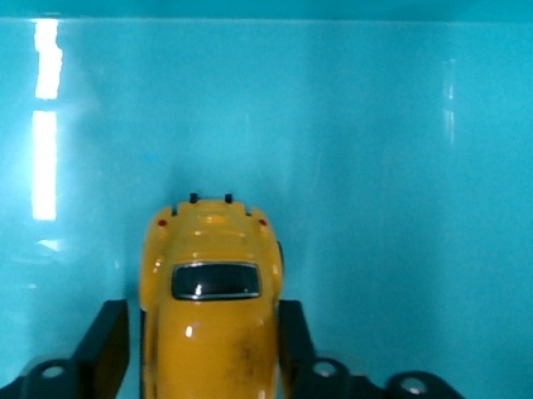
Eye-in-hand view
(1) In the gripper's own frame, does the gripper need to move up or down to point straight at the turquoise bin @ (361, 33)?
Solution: Up.
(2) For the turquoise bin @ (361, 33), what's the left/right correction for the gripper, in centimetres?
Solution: Right: 5.8 cm.
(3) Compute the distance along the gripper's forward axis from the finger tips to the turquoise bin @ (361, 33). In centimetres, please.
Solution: 2.6 cm.
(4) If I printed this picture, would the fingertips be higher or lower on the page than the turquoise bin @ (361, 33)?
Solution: Lower.
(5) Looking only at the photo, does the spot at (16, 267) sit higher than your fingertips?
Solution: Yes.
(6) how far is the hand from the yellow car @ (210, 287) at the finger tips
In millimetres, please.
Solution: 38 mm.
